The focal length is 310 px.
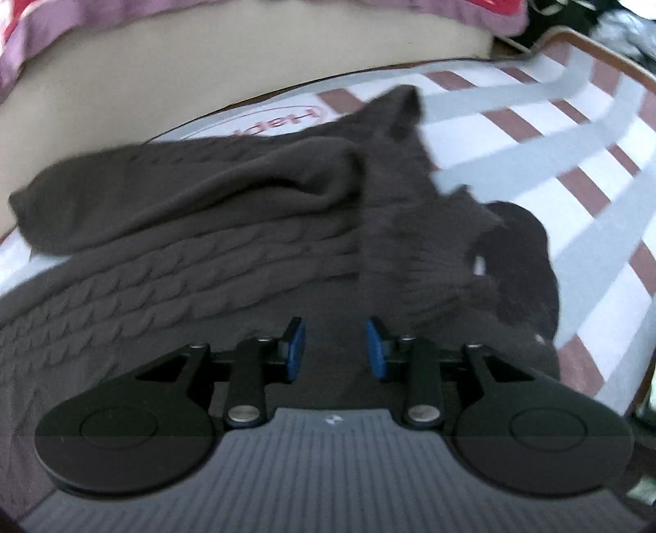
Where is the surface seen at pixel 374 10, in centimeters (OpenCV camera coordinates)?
(5.8, -35.1, 32.4)

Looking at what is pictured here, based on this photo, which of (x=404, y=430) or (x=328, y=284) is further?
(x=328, y=284)

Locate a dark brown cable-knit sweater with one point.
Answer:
(204, 267)

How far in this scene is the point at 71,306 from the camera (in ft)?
0.661

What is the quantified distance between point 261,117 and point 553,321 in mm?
371

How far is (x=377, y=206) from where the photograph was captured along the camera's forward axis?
8.51 inches

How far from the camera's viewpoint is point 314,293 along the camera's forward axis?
0.678 ft

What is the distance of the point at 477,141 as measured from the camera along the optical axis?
0.309 m

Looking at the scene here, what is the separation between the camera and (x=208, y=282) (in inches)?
8.35

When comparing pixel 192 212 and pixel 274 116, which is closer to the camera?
pixel 192 212

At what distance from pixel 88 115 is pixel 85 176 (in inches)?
3.12

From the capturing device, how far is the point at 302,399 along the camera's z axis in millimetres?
171

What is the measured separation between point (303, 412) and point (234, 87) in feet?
1.333

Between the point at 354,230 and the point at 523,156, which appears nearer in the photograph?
the point at 354,230

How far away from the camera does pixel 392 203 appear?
21.8cm

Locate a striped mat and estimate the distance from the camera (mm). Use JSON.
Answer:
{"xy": [533, 163], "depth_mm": 290}

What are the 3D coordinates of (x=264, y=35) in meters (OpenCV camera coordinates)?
(-0.086, -0.282, 0.304)

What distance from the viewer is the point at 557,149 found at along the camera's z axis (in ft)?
1.016

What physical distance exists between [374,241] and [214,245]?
0.400 feet
